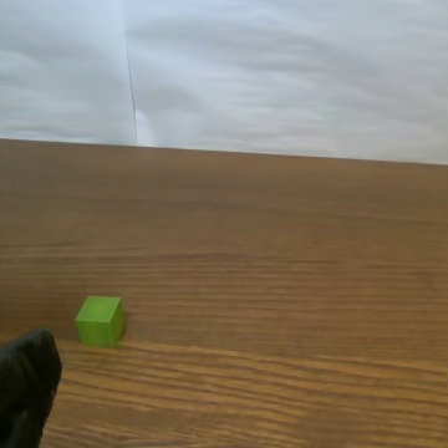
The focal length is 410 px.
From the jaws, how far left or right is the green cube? Left 118mm
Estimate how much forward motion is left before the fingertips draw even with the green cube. 157mm
